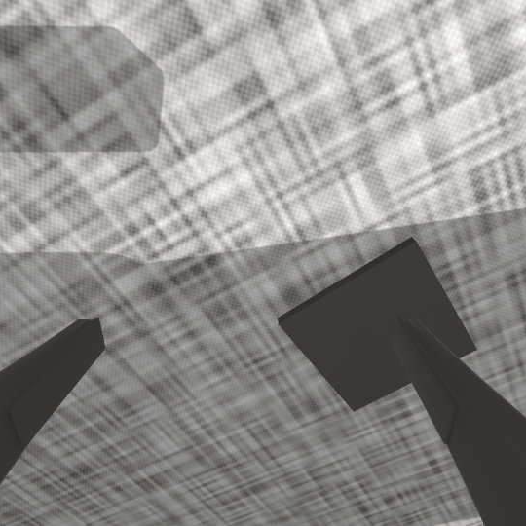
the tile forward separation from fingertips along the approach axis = 4.6 centimeters.
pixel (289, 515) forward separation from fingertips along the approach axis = 6.4 centimeters.
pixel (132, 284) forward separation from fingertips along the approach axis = 4.7 centimeters.
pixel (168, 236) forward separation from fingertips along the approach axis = 4.6 centimeters.
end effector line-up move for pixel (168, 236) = Left 4.0 centimeters; up 2.2 centimeters.
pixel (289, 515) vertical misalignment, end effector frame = Down 19.7 centimeters.
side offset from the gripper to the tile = Right 5.4 centimeters.
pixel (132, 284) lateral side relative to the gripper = Left.
